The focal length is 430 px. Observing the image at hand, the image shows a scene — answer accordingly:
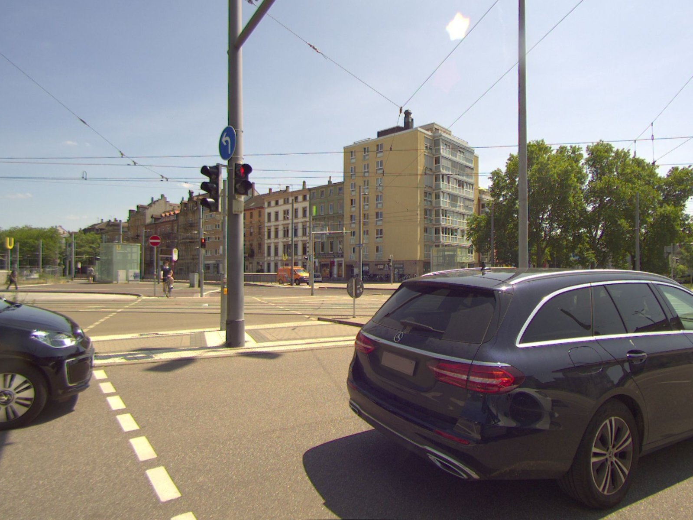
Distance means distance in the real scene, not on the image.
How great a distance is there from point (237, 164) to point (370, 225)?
63.8 metres

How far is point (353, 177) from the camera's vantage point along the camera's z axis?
73654 mm

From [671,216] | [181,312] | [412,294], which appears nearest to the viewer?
[412,294]

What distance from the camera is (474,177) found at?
79.5 meters

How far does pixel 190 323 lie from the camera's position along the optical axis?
11281 mm

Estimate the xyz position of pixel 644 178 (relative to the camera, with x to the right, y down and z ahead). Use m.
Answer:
(47.22, -12.37, 66.47)

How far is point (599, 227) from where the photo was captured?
2250 inches

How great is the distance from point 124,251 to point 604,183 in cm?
6118

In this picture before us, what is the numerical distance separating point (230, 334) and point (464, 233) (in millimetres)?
60755

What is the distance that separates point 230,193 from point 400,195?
199 feet

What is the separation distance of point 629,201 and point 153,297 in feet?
198

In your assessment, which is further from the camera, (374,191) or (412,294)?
(374,191)

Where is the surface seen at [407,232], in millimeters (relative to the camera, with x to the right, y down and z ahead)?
(9448, -4039, 65695)

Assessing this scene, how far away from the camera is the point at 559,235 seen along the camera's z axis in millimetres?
69331

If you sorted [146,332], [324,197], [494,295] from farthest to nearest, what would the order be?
[324,197], [146,332], [494,295]

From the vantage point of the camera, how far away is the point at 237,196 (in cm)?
773

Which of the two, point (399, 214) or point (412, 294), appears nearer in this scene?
point (412, 294)

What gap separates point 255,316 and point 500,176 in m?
61.7

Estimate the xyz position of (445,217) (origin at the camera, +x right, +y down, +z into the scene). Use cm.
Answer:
(1611, -669, 6897)

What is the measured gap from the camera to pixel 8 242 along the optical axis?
42635 mm

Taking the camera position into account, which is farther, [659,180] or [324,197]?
[324,197]

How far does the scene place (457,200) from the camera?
7200 cm

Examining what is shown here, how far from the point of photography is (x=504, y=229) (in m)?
63.8
